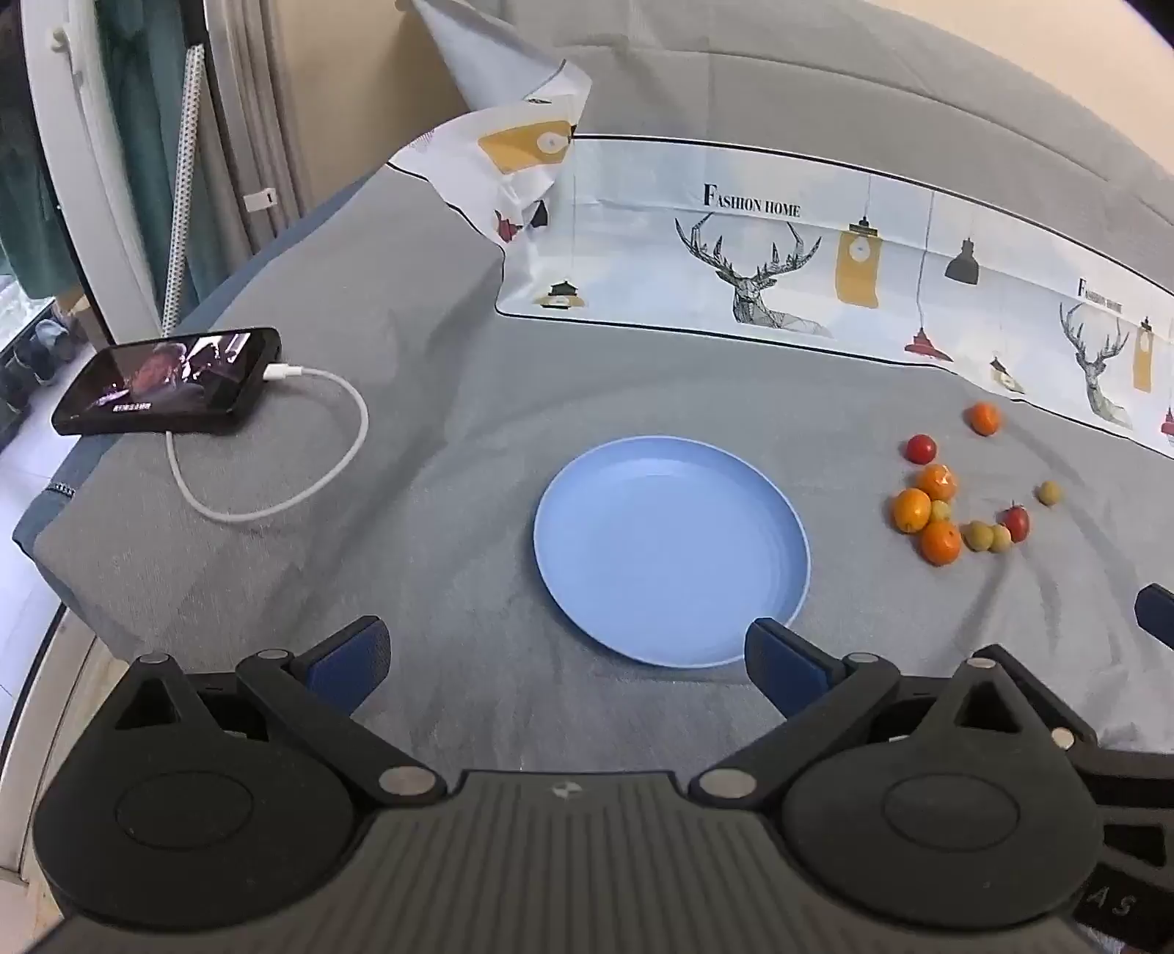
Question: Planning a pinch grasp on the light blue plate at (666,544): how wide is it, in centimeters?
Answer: 19.9

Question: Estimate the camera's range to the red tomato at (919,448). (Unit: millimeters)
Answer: 457

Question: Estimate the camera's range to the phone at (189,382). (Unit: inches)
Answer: 9.7

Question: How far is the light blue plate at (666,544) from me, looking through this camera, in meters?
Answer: 0.394

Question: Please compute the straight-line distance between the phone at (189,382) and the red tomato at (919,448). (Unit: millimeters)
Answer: 591

